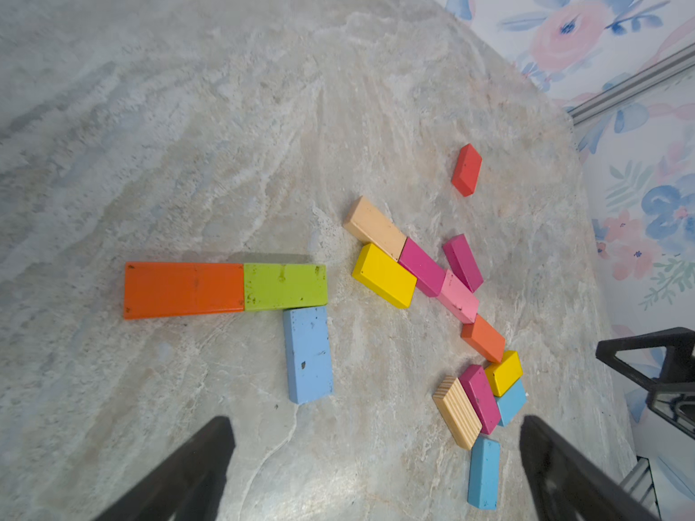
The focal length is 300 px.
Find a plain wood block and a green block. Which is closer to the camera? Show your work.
Plain wood block: at (367, 224), depth ≈ 26.1 cm
Green block: at (277, 286), depth ≈ 20.6 cm
Comparison: 20.6 < 26.1
Answer: green block
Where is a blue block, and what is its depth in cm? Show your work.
Pixel: (304, 321)
Opposite edges: (286, 357), (330, 353)
Size in pixels = √((330 − 286)² + (357 − 353)²) = 44 px
Real size ≈ 3.0 cm
Distance from the camera = focal length × real size / size in pixels = 300 × 3.0 / 44 = 20.5 cm
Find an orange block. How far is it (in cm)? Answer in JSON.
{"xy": [166, 290], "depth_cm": 16.8}
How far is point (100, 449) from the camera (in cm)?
15.3
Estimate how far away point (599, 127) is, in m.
0.685
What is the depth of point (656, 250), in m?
0.599
